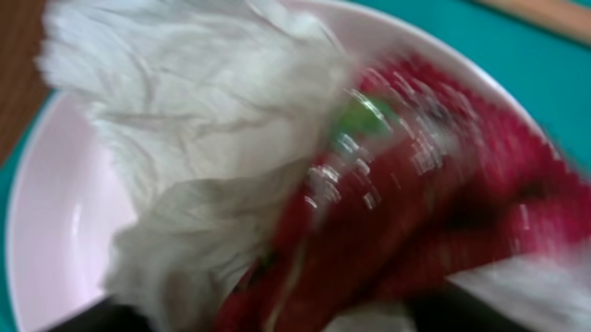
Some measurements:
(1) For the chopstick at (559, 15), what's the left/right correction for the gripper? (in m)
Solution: right 0.077m
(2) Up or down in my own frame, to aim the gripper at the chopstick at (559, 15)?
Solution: up
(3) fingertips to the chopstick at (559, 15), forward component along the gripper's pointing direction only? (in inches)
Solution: 1.0in
